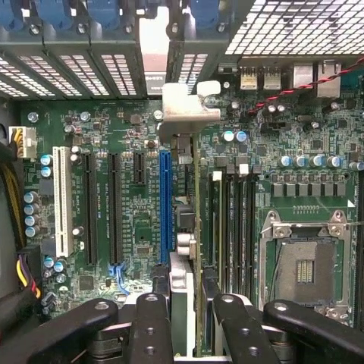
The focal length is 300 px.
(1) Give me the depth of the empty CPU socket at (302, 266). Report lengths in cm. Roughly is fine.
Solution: 25
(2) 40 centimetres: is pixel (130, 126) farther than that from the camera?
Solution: No
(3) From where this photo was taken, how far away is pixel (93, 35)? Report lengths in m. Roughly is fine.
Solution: 0.13
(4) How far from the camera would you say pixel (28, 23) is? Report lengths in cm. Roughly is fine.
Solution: 12
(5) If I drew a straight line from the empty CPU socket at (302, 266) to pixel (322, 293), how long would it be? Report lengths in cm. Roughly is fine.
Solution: 3
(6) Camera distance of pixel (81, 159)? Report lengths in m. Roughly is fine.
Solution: 0.23
